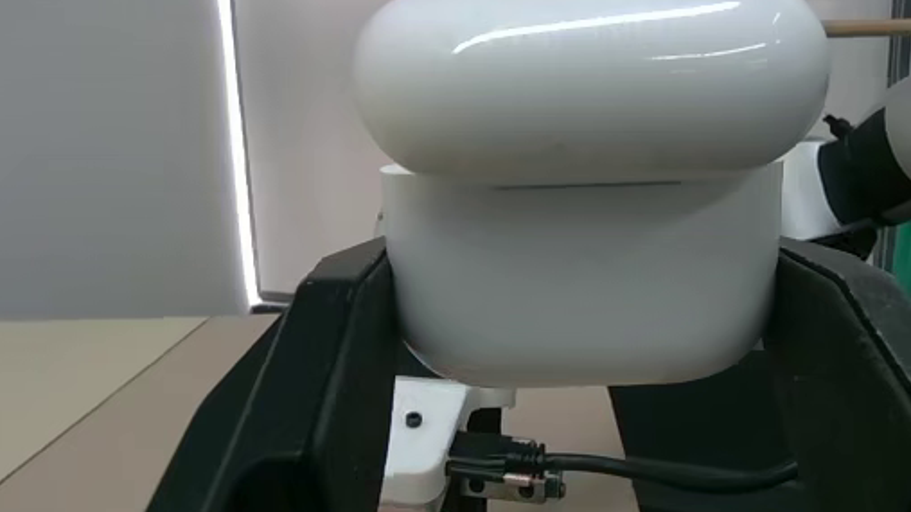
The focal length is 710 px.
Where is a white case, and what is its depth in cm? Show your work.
Location: (584, 264)
Endpoints: (394, 278), (773, 274)
Apparent span = √((773 − 394)² + (278 − 274)²) = 379 px
Physical span ≈ 4.8 cm
Distance = focal length × physical span / apparent span = 710 × 4.8 / 379 = 9.0 cm
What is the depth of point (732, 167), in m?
0.08
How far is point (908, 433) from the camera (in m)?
0.06
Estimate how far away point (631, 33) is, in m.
0.07
